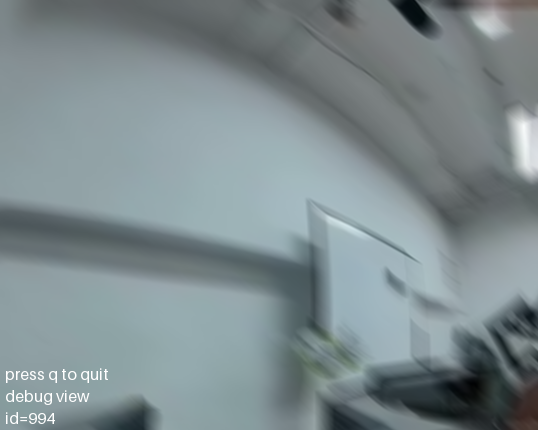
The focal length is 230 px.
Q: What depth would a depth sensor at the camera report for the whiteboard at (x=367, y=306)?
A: 118.9 cm
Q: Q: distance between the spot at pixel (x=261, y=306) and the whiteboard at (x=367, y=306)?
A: 60.0 cm
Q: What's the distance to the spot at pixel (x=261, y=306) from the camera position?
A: 113.2 cm
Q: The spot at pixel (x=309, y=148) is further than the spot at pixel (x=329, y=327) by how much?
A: 78.6 cm
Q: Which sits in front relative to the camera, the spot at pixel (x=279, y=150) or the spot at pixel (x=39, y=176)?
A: the spot at pixel (x=39, y=176)
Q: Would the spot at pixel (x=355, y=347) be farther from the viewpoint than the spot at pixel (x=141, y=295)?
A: no
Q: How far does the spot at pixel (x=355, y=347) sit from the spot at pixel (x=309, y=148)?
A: 143.6 cm
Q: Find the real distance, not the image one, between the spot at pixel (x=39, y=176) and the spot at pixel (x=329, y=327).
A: 130.9 cm
